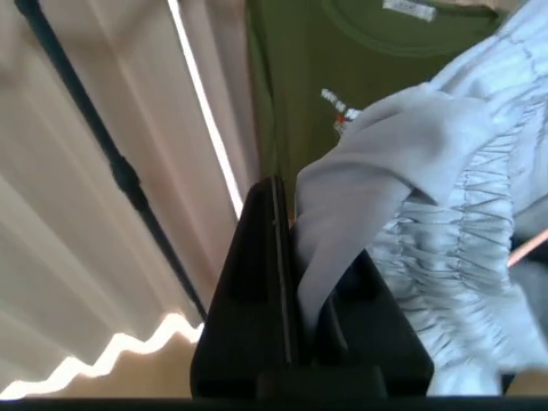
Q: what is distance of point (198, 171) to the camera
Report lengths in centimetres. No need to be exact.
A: It's roughly 83 centimetres from the lens.
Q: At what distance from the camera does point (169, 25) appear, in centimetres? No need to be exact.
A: 58 centimetres or so.
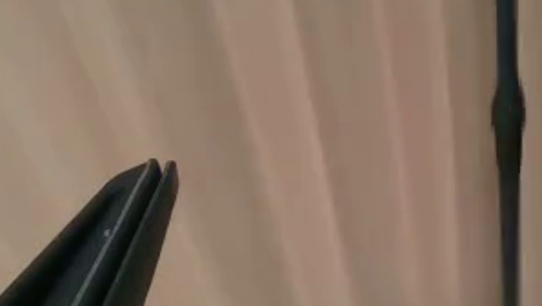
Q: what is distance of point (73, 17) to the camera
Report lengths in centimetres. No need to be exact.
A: It's roughly 84 centimetres from the lens.
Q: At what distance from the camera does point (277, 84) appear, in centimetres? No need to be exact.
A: 81 centimetres or so.
